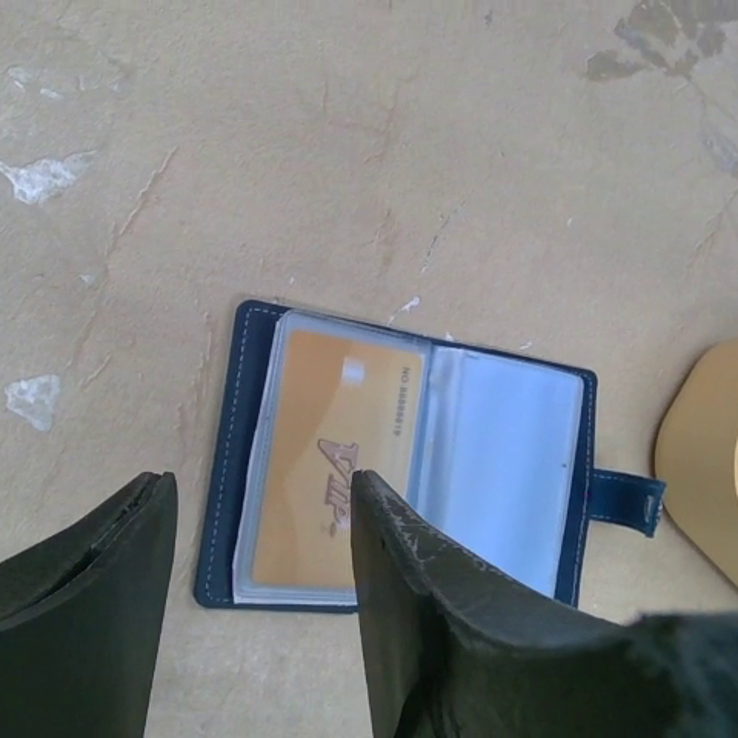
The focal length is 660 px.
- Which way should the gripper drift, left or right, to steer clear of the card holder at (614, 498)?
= left
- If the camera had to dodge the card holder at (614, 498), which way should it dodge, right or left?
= left
